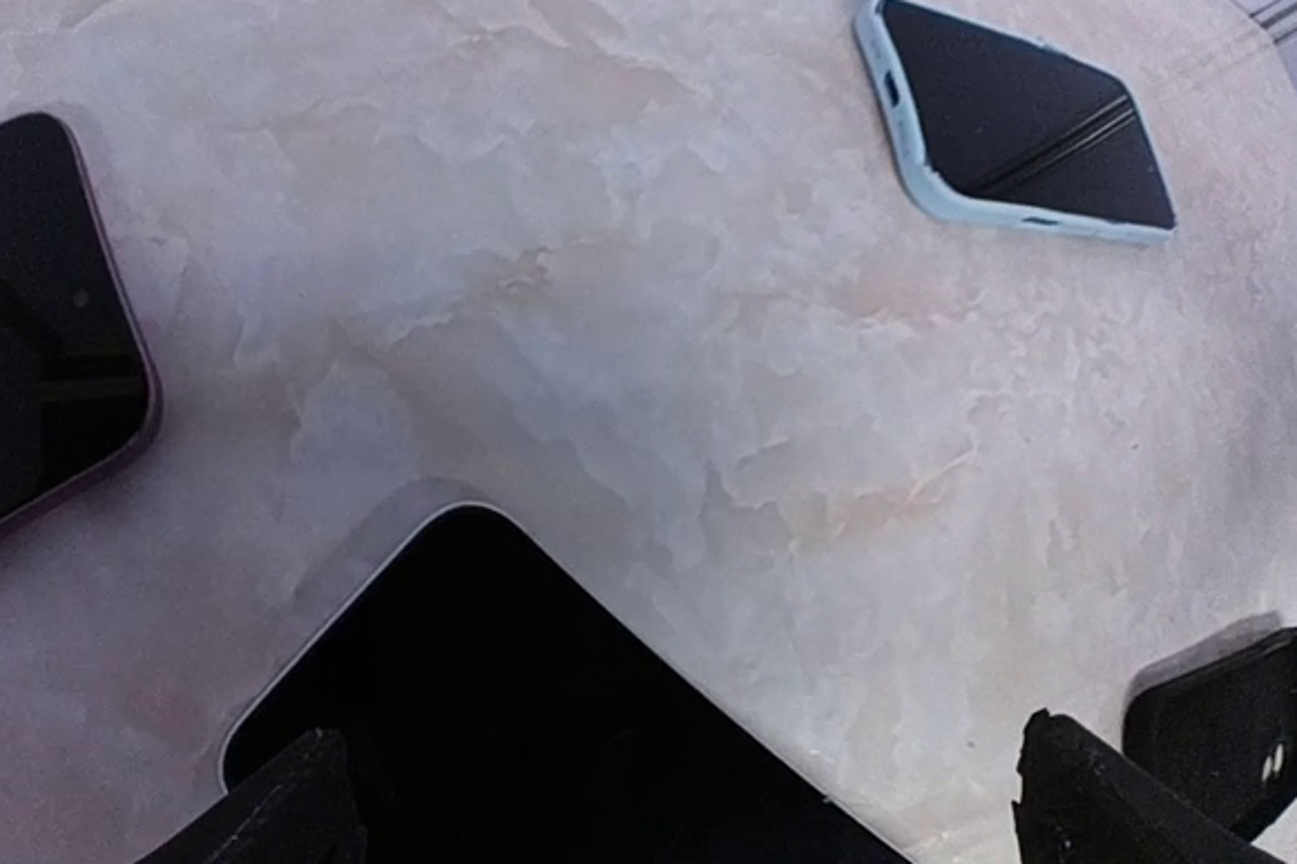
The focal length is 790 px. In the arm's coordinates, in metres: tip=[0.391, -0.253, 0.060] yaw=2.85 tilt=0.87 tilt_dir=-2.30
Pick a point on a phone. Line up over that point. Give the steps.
Phone: at (61, 385)
Spot straight below the gripper: (576, 740)
Offset right in the image ~ -0.093 m
Offset up in the image ~ 0.053 m
Image right, in the arm's axes = (cos(yaw), sin(yaw)) = (cos(2.85), sin(2.85)) = (-0.958, 0.287)
Image up, in the arm's axes = (-sin(yaw), cos(yaw)) = (-0.287, -0.958)
Move = offset right * image right + offset up * image up = -0.093 * (-0.958, 0.287) + 0.053 * (-0.287, -0.958) = (0.074, -0.077) m
Target = tip + move = (0.391, -0.253) + (0.074, -0.077) = (0.465, -0.330) m
Distance to move = sqrt(0.074**2 + (-0.077)**2) = 0.107 m
Lined up before moving (within 0.02 m)? 0.107 >= 0.02, so no
